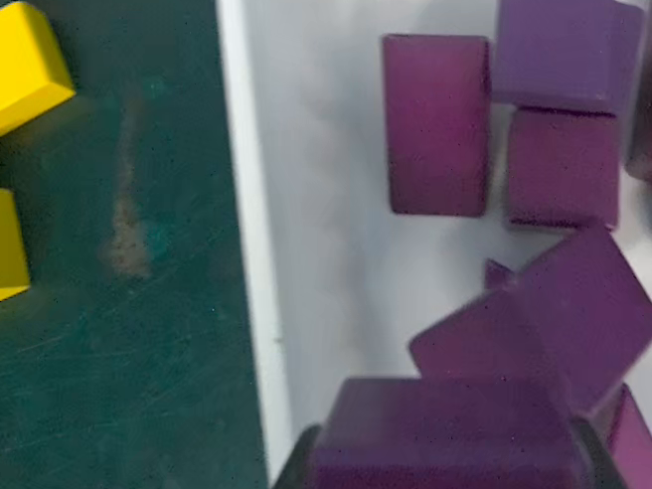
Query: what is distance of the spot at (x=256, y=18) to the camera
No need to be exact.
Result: about 16 cm
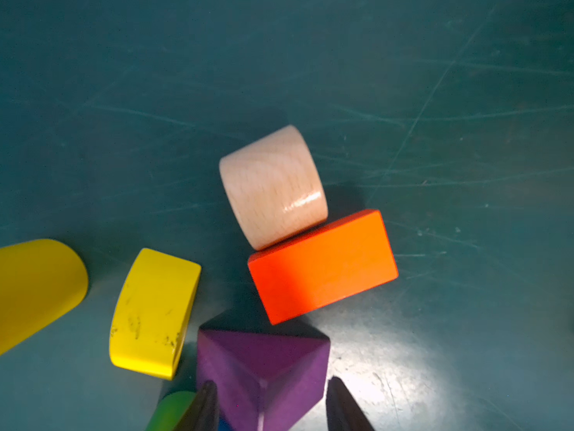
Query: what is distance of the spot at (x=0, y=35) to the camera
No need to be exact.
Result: about 9 cm
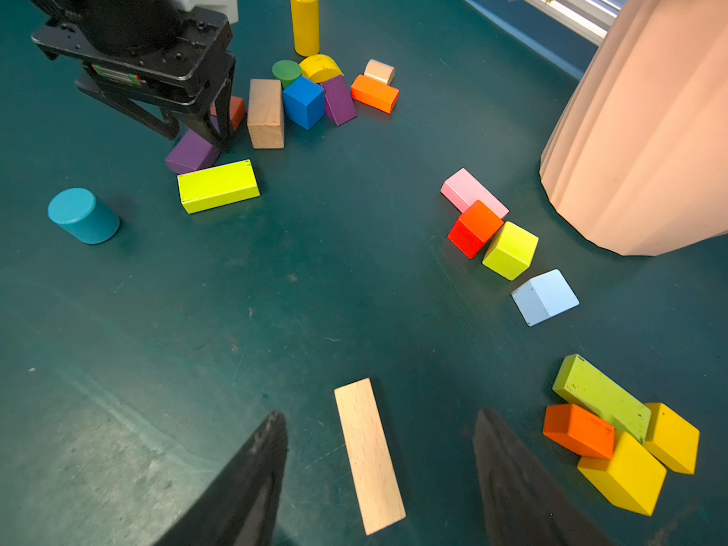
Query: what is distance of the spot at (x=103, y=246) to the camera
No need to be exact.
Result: about 25 cm
